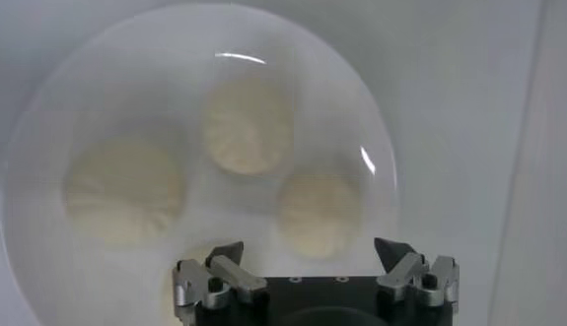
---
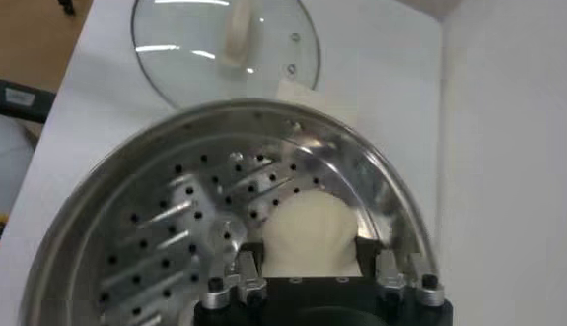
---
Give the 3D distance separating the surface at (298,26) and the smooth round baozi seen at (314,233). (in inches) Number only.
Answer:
16.6
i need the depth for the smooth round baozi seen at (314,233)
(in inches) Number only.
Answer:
9.1
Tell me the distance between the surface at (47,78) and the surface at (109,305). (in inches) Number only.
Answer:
46.2
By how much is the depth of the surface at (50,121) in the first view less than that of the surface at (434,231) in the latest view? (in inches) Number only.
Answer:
12.2
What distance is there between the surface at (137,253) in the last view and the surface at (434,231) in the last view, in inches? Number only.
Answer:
18.4
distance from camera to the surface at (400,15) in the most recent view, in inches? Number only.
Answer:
24.7
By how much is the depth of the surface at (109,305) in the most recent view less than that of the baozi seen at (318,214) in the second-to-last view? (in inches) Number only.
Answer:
2.2
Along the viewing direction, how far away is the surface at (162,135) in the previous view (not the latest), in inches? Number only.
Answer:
10.4
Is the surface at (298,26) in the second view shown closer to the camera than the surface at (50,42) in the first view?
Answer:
No
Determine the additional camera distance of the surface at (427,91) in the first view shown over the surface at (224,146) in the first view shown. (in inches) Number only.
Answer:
2.9
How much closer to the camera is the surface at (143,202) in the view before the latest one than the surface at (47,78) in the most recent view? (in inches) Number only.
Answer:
34.4
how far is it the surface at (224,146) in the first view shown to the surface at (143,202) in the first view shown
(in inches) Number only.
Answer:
3.1
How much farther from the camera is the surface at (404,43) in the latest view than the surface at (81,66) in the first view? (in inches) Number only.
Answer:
14.9
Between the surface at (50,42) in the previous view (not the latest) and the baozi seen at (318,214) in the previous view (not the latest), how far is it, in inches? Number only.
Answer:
10.0
